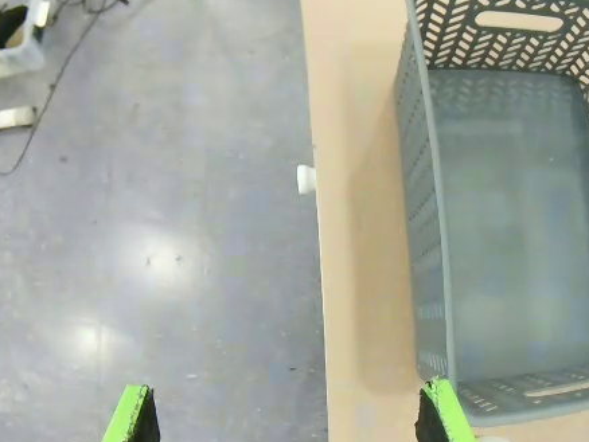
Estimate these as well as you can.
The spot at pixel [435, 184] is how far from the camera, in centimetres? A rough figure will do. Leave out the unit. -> 28
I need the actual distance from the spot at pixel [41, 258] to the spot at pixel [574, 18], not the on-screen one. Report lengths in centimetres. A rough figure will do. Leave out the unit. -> 139
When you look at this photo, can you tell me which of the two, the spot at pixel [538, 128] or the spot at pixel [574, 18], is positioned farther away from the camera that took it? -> spot at pixel [538, 128]
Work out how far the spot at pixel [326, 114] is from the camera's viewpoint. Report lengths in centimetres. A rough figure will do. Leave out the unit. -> 42
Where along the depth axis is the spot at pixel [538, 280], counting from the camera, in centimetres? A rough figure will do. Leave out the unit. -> 39
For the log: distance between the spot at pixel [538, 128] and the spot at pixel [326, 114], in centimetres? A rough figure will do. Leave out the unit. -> 20
